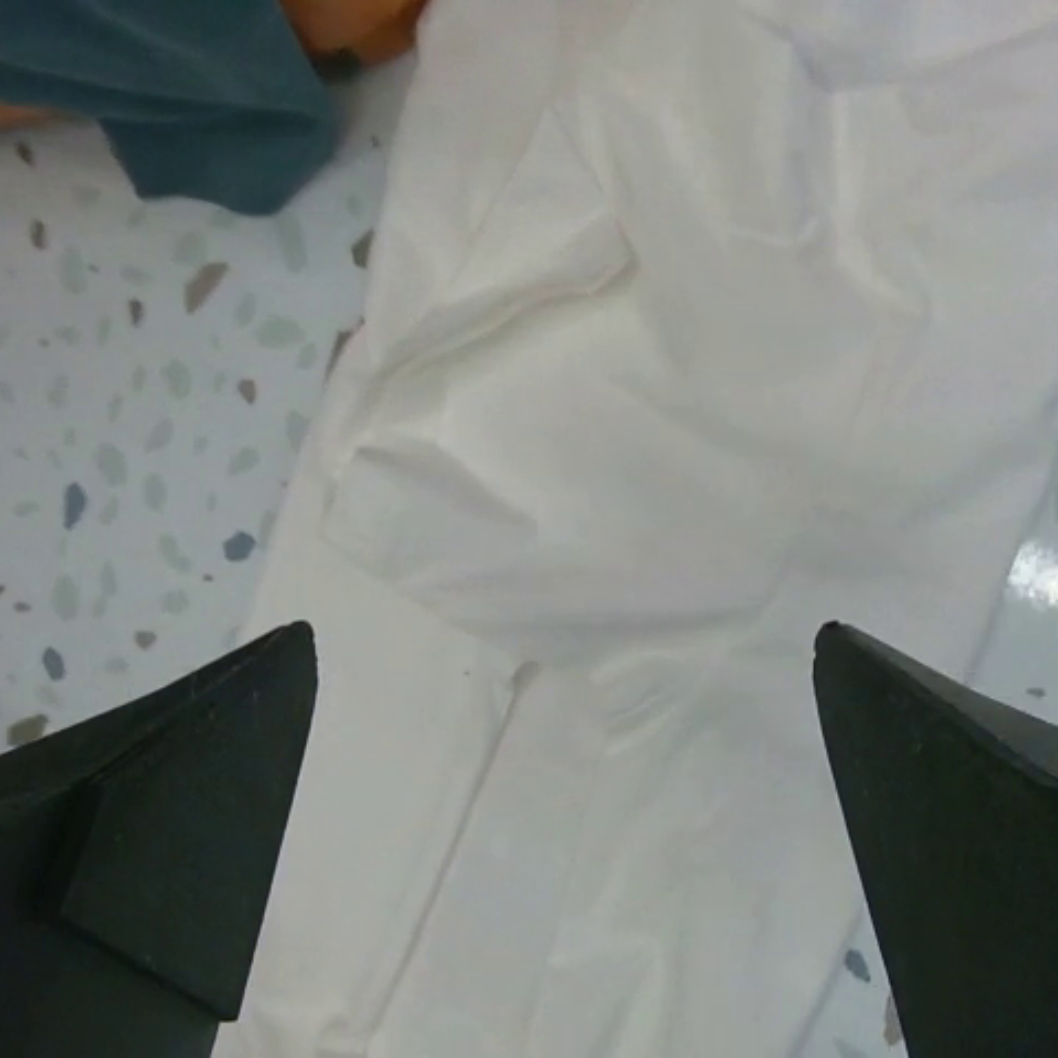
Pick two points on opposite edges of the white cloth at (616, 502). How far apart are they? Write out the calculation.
True size ≈ 25.8 cm
Opposite edges: (323, 419), (991, 610)
Size in the image = √((991 − 323)² + (610 − 419)²) = 695 px
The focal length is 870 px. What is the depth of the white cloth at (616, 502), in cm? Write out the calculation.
Distance from the camera = focal length × true size / size in the image = 870 × 25.8 / 695 = 32.3 cm
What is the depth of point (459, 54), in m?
0.33
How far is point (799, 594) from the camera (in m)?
0.30
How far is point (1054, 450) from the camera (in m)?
0.28
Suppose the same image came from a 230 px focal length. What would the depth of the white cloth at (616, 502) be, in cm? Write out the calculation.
Distance from the camera = focal length × true size / size in the image = 230 × 25.8 / 695 = 8.5 cm
